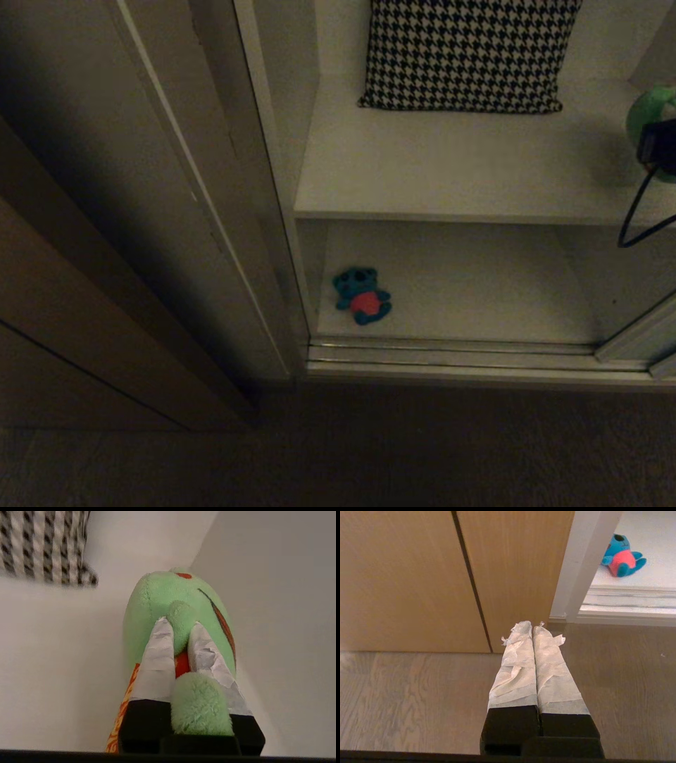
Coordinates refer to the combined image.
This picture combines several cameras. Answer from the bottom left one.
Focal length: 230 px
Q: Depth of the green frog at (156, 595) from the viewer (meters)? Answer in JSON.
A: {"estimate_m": 0.150}
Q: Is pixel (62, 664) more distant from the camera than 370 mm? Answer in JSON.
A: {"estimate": false}
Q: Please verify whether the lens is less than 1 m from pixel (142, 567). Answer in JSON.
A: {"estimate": true}
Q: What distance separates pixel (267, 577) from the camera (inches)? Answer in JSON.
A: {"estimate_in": 14.4}
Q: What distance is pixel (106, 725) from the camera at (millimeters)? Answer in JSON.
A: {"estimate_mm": 225}
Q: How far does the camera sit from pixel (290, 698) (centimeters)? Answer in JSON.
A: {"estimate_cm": 30.2}
